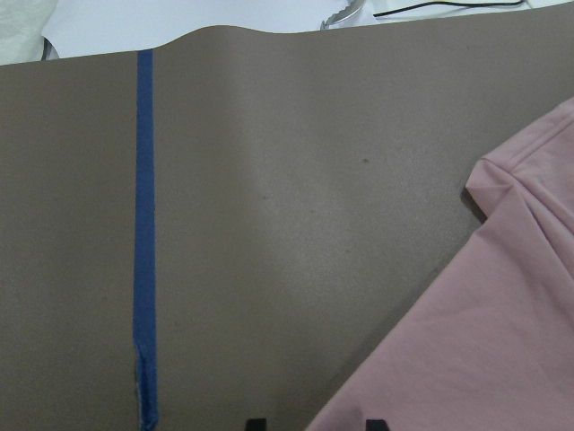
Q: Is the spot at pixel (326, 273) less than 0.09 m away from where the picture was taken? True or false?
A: False
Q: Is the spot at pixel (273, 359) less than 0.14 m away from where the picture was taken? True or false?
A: False
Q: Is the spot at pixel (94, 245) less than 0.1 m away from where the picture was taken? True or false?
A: False
